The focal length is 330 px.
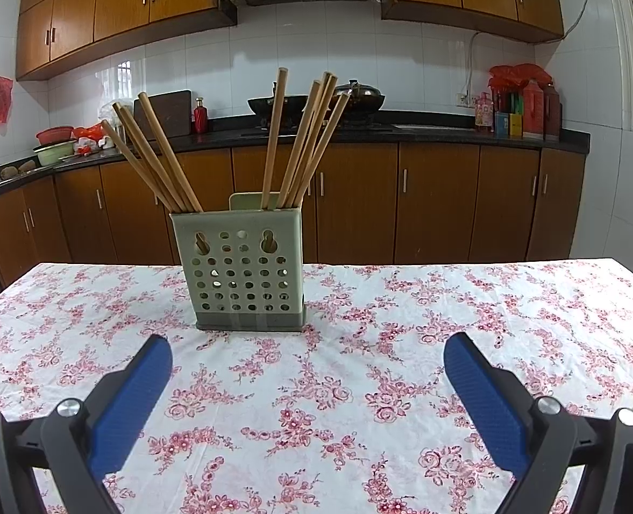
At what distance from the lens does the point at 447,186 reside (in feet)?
4.70

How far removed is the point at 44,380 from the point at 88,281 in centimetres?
23.6

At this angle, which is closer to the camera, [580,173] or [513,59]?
[580,173]

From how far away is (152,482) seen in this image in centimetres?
17.8

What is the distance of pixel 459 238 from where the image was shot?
153.8 centimetres

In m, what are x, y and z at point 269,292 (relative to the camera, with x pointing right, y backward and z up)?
(-0.048, -0.339, -0.036)

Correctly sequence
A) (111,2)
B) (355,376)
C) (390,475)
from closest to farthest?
(390,475), (355,376), (111,2)

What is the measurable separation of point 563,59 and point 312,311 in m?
2.15

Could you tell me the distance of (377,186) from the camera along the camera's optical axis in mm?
1440

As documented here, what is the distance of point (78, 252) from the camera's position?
1.59m

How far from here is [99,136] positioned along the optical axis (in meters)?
1.75

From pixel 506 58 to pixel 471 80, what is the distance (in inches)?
13.49

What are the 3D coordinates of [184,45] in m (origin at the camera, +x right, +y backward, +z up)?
(-0.813, -1.625, 1.304)

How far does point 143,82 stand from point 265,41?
2.760ft

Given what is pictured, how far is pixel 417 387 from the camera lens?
0.894 ft

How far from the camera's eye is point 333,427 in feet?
0.78

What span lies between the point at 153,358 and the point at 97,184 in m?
1.76

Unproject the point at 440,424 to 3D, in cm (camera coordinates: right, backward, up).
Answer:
(10.1, -23.1, -13.7)

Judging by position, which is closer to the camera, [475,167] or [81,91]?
[475,167]

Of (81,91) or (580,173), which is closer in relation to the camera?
(580,173)

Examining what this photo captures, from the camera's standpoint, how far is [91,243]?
1.56 m

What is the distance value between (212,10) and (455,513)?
1905 millimetres

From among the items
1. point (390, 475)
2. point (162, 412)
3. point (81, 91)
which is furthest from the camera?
point (81, 91)
